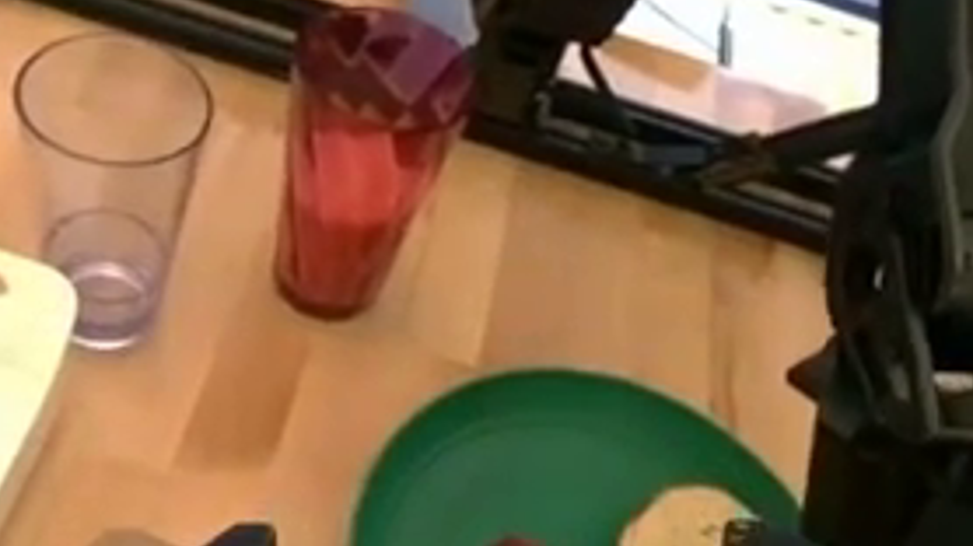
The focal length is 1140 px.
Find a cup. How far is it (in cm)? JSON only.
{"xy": [383, 71], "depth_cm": 54.5}
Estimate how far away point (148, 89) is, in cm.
54.3
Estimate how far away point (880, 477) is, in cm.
34.7
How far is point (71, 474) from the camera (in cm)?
55.0
